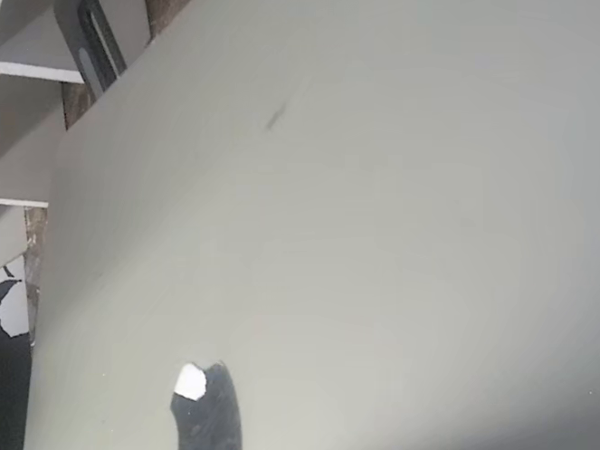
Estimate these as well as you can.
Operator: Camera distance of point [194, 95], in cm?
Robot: 15 cm.
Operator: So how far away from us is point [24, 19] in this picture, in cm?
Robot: 38 cm, roughly.
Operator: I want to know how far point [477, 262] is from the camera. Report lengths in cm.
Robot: Maybe 8 cm.
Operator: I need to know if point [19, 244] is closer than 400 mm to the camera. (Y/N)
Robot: N
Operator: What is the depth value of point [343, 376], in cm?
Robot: It's 10 cm away.
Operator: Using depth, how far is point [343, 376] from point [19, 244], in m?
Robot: About 0.69 m.
